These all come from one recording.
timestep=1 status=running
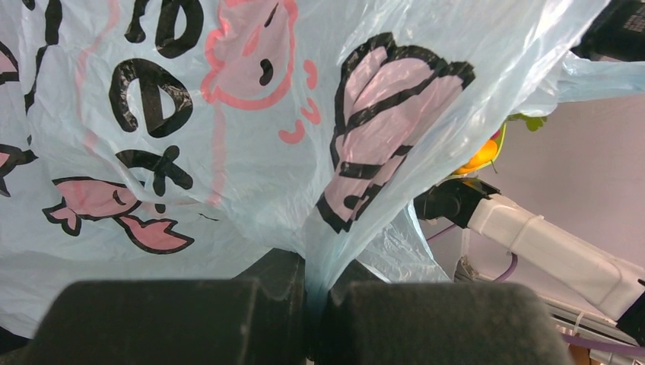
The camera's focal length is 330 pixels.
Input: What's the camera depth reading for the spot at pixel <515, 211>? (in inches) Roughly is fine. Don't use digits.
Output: Eighteen inches.
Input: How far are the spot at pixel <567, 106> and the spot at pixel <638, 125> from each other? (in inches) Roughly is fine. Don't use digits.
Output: Four inches.
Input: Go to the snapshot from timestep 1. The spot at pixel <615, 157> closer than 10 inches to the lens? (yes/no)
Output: No.
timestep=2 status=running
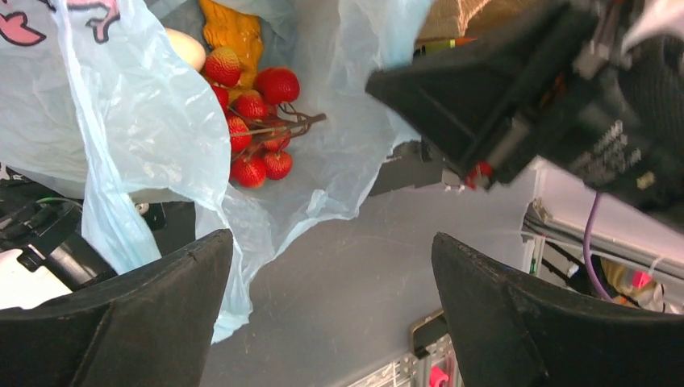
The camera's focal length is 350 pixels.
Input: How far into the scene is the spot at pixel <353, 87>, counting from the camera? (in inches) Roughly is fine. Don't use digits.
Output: Twelve inches.
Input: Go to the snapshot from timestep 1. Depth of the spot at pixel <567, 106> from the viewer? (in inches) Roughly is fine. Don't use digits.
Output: Twenty-five inches.
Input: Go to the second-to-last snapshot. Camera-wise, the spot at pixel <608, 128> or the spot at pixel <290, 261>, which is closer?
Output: The spot at pixel <290, 261>.
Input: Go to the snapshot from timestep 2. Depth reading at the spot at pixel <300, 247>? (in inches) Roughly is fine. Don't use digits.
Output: Twenty-one inches.
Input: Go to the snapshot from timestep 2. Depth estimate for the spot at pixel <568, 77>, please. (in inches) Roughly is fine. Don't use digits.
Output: Five inches.
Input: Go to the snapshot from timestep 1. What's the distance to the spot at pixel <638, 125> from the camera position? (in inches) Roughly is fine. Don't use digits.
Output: Twenty-two inches.
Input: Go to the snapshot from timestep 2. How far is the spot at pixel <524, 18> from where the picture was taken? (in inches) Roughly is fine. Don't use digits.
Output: Six inches.
